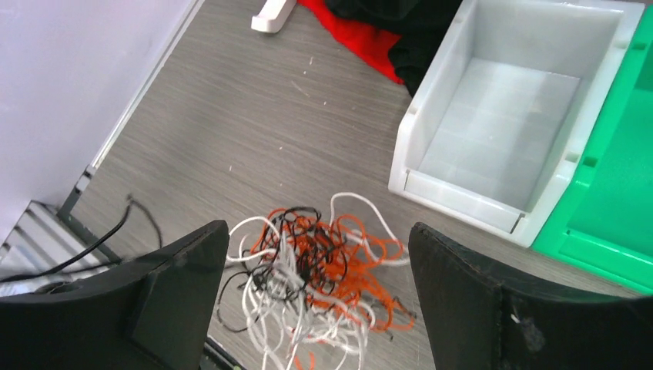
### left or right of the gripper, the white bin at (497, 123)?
I'm going with right.

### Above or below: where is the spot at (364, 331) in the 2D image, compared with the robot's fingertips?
In the 2D image, the spot at (364, 331) is below the robot's fingertips.

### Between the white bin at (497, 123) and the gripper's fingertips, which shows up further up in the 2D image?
In the 2D image, the white bin at (497, 123) appears further up.

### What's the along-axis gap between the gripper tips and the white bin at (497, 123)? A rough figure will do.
Something like 17 centimeters.

